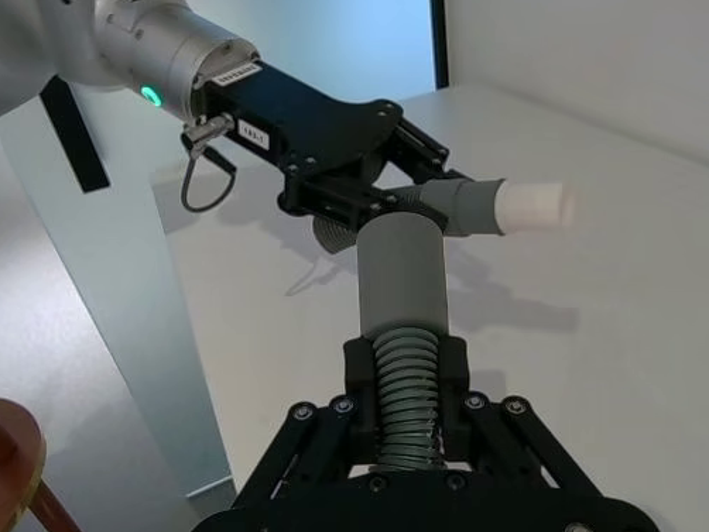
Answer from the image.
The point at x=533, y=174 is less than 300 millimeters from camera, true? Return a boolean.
false
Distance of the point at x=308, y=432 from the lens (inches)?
5.6 inches
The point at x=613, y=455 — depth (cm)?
27.1 centimeters
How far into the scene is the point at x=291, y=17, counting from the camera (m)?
0.812 meters
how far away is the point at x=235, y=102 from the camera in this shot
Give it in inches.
10.5 inches
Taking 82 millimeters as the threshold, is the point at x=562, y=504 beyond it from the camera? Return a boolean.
true
